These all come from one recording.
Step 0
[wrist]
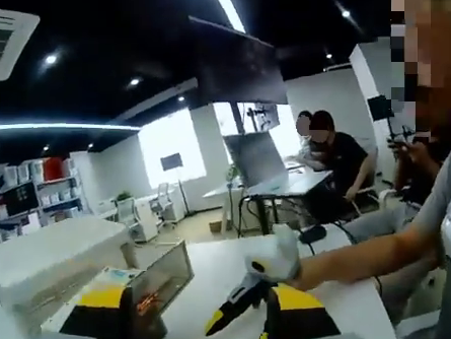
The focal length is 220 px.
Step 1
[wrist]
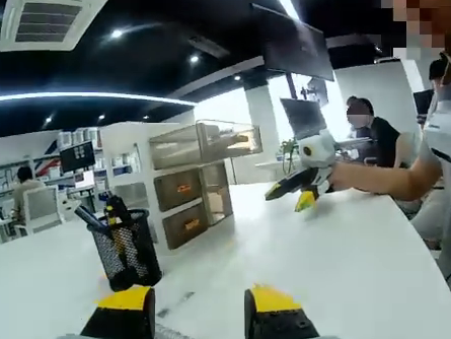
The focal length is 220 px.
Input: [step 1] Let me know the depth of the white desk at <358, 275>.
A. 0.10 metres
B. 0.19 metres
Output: B
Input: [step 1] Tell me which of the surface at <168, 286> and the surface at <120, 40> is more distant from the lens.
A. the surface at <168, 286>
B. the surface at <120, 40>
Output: B
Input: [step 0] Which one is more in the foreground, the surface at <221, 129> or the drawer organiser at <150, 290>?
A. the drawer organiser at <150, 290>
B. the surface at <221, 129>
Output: A
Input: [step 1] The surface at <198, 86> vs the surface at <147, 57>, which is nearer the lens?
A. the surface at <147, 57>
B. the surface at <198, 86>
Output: A
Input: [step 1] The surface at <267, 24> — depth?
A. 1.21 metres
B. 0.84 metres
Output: B
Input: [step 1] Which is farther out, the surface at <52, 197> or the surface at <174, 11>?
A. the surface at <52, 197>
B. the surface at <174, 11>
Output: B
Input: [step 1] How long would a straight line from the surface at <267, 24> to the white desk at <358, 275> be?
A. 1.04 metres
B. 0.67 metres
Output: A
